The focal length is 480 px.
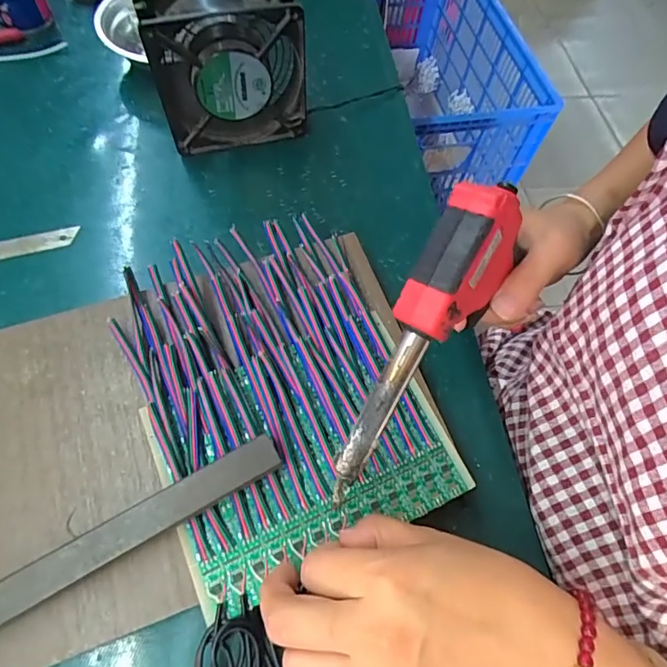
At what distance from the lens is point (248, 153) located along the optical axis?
0.449 metres

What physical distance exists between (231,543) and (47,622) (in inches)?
3.81

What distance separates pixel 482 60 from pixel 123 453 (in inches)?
49.96

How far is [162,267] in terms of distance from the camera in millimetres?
386

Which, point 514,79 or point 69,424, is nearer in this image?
point 69,424

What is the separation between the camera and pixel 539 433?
12.37 inches

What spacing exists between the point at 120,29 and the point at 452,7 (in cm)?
111.5

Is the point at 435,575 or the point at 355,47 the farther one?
the point at 355,47

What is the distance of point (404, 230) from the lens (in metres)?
0.410

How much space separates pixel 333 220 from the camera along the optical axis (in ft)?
1.363

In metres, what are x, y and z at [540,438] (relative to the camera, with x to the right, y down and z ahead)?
(0.136, 0.069, 0.313)

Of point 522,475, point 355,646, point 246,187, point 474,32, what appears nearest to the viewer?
point 355,646

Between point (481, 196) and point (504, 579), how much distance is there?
18.1 centimetres

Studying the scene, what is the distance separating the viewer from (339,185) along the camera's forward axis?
434mm

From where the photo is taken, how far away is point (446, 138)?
970mm

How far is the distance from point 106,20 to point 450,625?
1.875ft

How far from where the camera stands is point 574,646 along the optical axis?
0.668 feet

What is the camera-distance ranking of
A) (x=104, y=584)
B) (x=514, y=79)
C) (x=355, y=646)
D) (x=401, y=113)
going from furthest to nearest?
(x=514, y=79), (x=401, y=113), (x=104, y=584), (x=355, y=646)

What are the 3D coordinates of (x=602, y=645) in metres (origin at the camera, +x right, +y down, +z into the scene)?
(0.114, 0.132, 0.203)

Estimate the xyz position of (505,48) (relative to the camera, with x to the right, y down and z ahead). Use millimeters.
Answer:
(394, -653, 1080)

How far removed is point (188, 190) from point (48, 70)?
0.688 ft

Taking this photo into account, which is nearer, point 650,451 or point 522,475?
point 650,451

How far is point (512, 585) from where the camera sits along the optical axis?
0.216 m
